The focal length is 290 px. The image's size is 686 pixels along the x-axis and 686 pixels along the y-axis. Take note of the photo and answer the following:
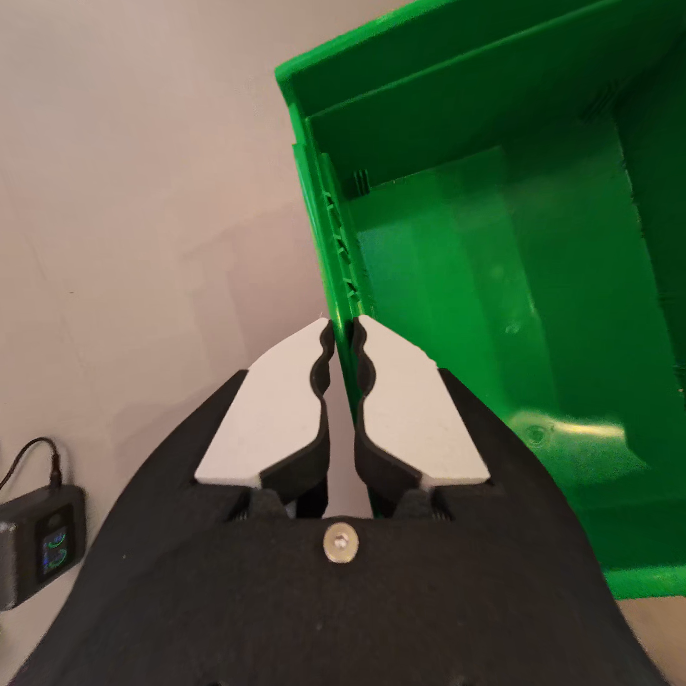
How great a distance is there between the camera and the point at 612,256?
0.193 m

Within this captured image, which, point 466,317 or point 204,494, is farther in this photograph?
point 466,317

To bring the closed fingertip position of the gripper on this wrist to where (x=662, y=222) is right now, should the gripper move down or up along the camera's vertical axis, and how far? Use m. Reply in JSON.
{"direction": "up", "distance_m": 0.064}

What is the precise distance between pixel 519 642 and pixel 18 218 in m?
0.446

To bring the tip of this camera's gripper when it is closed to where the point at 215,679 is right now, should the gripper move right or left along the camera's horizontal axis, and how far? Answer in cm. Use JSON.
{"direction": "left", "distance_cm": 1.6}

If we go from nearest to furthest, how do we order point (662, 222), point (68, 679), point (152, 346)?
point (68, 679)
point (662, 222)
point (152, 346)

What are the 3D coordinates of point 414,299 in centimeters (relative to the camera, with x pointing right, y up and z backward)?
(5.4, 3.3, -21.6)

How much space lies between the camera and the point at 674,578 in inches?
5.34

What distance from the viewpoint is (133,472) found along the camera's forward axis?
0.886ft

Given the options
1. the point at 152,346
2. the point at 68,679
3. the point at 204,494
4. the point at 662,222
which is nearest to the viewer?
the point at 68,679

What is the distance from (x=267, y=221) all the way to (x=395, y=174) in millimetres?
107

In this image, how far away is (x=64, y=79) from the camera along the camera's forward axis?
0.266 metres

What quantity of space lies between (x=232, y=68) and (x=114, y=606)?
33.5 cm

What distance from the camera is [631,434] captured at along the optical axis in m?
0.192

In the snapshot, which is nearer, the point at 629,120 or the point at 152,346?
the point at 629,120

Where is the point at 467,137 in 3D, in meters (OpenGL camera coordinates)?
(0.082, 0.136, -0.191)

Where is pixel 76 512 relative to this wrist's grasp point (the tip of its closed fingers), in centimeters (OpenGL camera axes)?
(-25.5, -17.3, -13.3)

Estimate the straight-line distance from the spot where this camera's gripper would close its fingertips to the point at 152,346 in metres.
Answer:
0.207

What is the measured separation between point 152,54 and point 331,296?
305 mm

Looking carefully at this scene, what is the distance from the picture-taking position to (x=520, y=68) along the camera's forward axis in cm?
15.0

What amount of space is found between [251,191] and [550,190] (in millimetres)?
223

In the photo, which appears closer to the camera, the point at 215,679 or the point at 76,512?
the point at 215,679

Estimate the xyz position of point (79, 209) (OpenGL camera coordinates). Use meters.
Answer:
(-0.245, 0.124, -0.267)

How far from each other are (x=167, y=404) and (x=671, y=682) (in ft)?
1.404

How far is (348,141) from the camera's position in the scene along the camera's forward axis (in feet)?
0.570

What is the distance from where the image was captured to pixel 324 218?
5.43 inches

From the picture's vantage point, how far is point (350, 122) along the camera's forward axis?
0.162 metres
